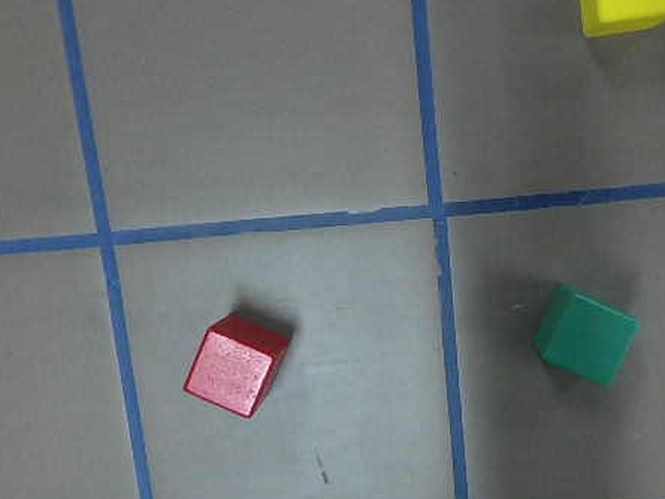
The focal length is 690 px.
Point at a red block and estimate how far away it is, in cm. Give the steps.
Position in the image: (238, 359)
Endpoints: (218, 406), (253, 325)
Span in pixels = √((253 − 218)² + (406 − 325)²) = 88 px
Actual span ≈ 6.1 cm
Depth = focal length × actual span / span in pixels = 690 × 6.1 / 88 = 47.8 cm
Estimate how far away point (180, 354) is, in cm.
51.0
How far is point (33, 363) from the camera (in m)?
0.51
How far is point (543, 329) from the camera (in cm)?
48.4
